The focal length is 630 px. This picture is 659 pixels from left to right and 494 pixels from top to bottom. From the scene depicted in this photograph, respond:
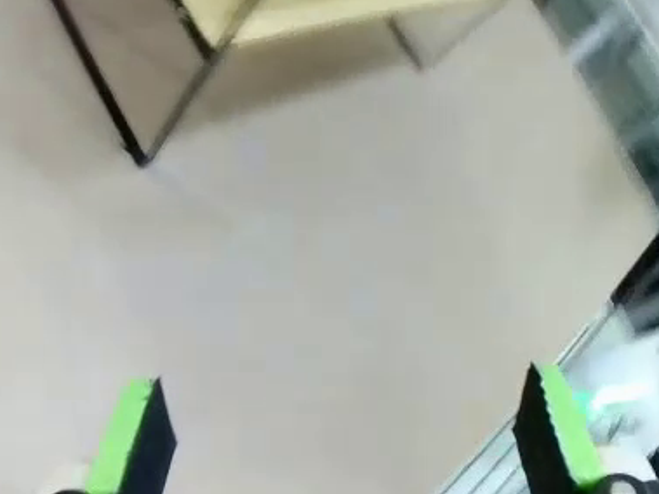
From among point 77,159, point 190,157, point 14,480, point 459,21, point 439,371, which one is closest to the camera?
point 14,480

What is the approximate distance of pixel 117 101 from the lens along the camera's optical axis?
0.501m

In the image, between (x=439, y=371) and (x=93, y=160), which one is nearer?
(x=93, y=160)

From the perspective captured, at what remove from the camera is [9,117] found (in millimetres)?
439

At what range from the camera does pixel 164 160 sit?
508 mm

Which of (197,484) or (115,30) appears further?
(115,30)

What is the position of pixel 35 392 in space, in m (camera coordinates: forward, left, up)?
(0.379, 0.195, -0.097)

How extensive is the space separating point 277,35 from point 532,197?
1.679 feet

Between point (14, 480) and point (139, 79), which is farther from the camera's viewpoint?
point (139, 79)

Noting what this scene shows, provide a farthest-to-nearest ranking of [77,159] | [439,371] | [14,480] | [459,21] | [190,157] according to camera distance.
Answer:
[459,21] > [439,371] > [190,157] > [77,159] > [14,480]

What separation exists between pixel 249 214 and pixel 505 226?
0.354 metres

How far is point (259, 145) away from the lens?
0.574 metres

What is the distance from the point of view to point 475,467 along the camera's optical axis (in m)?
0.738

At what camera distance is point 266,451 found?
46.2 centimetres

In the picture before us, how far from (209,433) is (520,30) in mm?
860

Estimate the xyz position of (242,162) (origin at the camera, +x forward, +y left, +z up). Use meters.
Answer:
(0.556, 0.078, 0.076)

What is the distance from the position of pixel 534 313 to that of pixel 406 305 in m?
0.204

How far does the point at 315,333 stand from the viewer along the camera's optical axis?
529 millimetres

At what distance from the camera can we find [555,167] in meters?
0.877

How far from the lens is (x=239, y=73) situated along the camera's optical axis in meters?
0.595

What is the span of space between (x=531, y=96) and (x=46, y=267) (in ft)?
2.494

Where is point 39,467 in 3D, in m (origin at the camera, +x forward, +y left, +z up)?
(0.360, 0.188, -0.143)

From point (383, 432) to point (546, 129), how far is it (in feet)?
1.906
